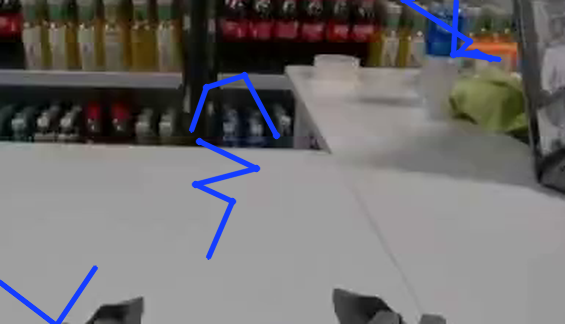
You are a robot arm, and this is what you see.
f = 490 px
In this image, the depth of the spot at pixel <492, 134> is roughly 81.5cm.
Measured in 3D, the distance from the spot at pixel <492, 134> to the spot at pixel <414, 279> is 48.4cm.
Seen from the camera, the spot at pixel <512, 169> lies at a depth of 66.9cm.
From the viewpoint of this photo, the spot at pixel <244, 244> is 43.2cm away.
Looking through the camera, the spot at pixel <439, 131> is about 80.5cm away.
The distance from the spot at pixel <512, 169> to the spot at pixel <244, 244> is 41.3cm.
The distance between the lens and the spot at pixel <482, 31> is 144.6cm.
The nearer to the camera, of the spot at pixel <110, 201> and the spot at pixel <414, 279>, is the spot at pixel <414, 279>.
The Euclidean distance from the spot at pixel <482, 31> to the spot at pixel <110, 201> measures 126.7cm.
